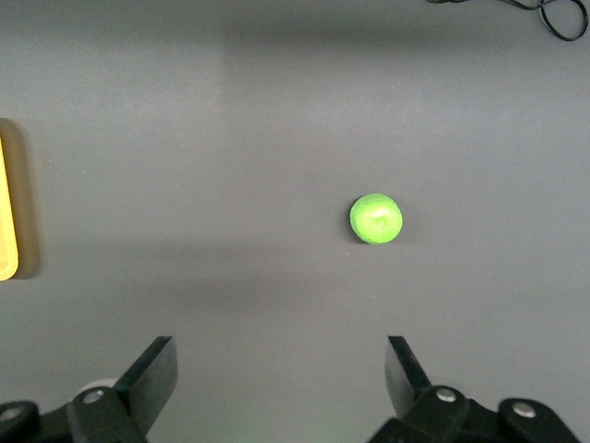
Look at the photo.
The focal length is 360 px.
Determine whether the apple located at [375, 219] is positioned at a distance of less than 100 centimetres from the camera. yes
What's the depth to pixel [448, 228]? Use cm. 56.8 centimetres or so.
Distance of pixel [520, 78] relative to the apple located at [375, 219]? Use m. Estimated: 0.302 metres.
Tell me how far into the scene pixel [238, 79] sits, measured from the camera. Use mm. Looks like 533 millimetres.
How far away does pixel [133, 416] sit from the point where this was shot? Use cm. I'd say 11.6 centimetres.
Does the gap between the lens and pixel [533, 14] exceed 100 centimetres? no
